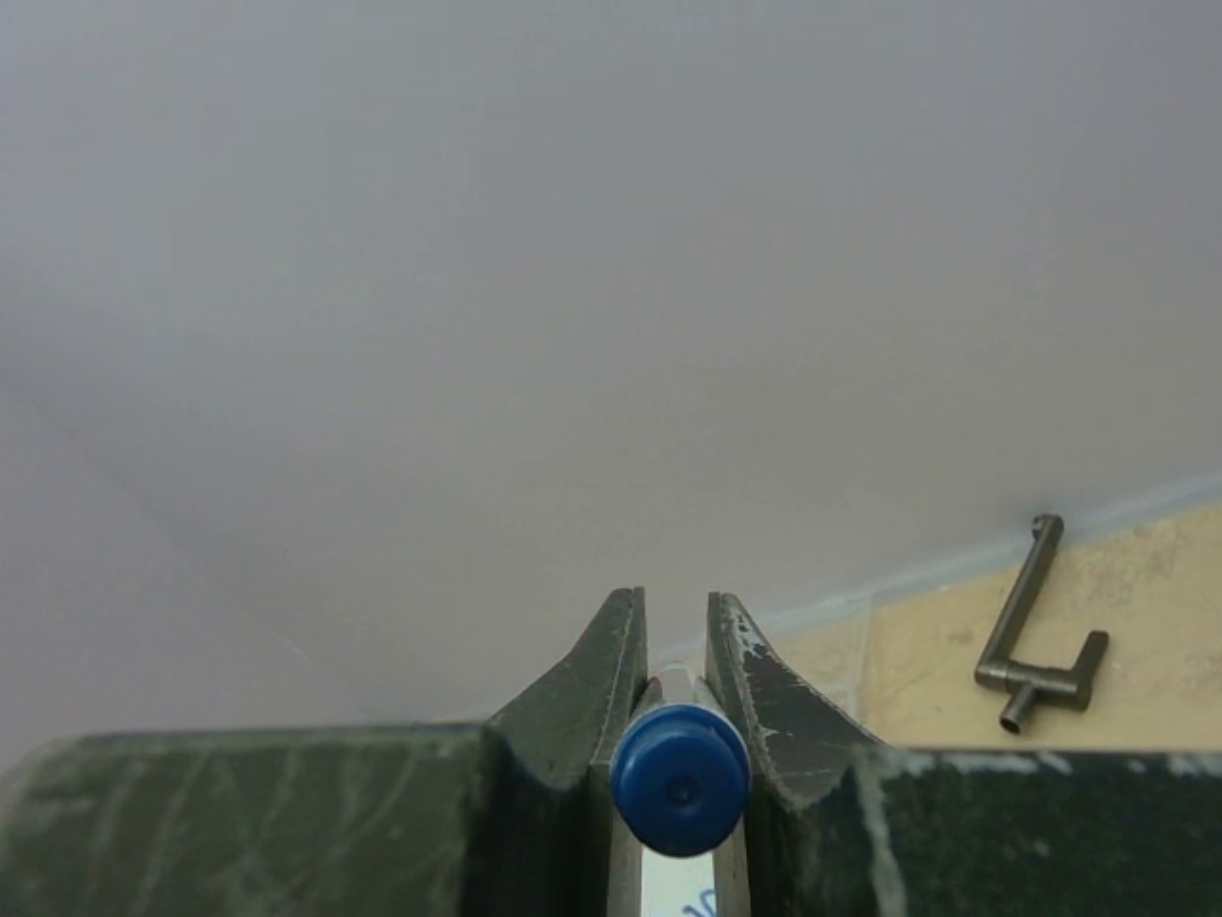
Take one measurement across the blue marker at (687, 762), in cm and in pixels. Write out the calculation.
Real span: about 1.5 cm
Opposite edges: (646, 844), (717, 706)
Span in pixels = sqrt((717 - 646)^2 + (844 - 706)^2) = 155 px
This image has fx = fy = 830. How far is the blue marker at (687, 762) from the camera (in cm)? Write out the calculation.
Distance from the camera = focal length * real span / span in pixels = 830 * 1.5 / 155 = 8.0 cm
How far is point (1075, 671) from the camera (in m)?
0.652
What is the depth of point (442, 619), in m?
0.971
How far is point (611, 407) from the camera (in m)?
0.779
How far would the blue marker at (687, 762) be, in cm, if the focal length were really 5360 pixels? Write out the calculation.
Distance from the camera = focal length * real span / span in pixels = 5360 * 1.5 / 155 = 51.9 cm
